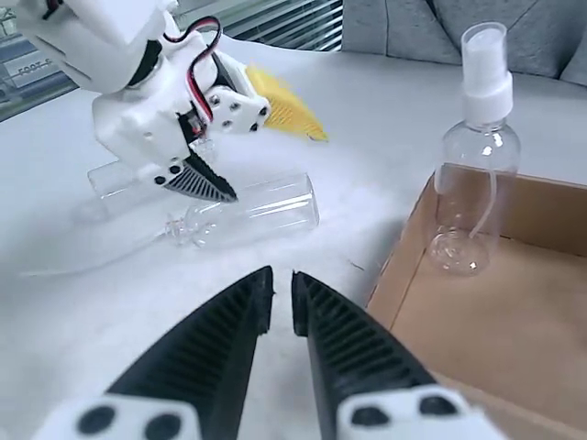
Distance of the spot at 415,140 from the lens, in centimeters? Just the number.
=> 39.1
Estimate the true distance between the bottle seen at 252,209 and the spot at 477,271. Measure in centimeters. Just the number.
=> 17.6
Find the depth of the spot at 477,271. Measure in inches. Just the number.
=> 10.4
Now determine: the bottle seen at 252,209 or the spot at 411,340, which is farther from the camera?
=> bottle seen at 252,209
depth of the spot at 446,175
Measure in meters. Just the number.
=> 0.230
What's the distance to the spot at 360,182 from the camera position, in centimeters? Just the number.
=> 35.3
